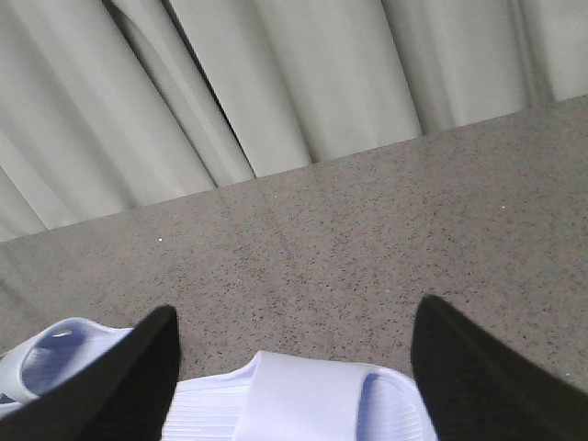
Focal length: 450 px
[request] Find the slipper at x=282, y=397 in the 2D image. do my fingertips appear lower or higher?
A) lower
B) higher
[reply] B
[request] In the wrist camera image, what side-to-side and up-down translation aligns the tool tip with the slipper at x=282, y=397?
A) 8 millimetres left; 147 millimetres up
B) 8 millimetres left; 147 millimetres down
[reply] B
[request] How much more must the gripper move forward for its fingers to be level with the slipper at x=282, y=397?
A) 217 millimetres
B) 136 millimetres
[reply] B
